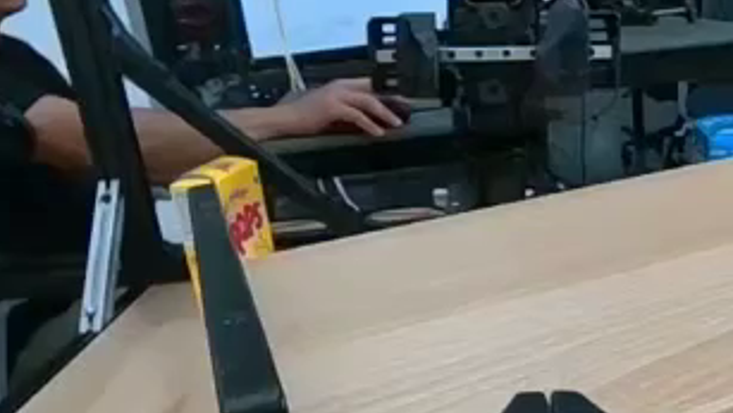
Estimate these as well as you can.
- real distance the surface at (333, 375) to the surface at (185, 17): 3157mm
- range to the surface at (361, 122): 1147mm
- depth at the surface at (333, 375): 219mm
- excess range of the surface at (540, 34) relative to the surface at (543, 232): 264mm
